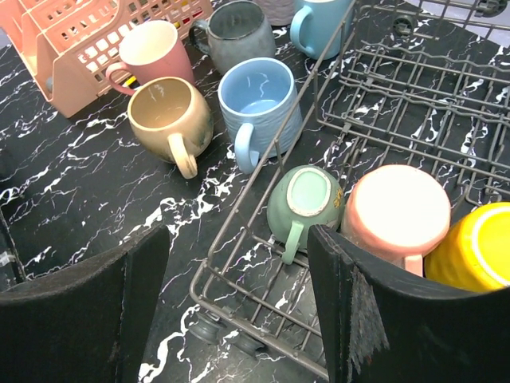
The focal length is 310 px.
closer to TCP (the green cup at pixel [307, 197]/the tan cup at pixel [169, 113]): green cup
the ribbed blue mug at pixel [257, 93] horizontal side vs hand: right
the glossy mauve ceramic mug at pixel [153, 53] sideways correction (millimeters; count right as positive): -119
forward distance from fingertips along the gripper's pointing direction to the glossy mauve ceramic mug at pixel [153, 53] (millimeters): 317
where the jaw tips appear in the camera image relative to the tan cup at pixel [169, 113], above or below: below
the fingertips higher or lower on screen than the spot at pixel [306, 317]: higher
